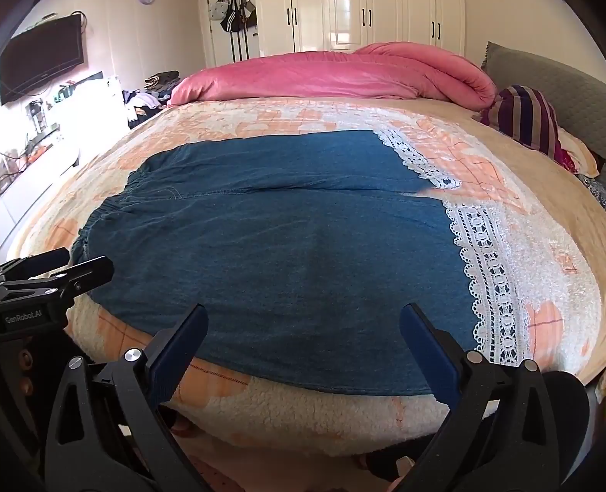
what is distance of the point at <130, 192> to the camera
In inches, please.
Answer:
11.1 in.
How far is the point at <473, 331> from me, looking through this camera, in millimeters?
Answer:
137 mm.
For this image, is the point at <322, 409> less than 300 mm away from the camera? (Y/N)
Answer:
Y.
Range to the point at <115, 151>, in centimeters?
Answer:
49.4 cm.
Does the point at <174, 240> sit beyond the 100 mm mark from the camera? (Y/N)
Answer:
Y.
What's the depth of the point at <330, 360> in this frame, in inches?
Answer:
5.5 in.
